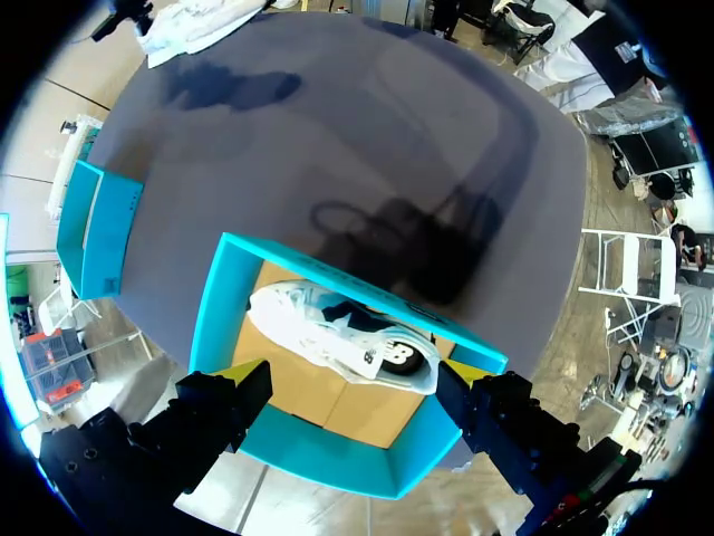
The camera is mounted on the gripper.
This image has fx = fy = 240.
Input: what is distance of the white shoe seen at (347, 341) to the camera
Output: 27.0 centimeters.
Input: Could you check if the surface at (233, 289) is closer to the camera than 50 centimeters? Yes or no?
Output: Yes.
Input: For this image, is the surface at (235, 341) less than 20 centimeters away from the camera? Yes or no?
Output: No.
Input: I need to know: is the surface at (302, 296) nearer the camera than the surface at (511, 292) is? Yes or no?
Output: Yes.
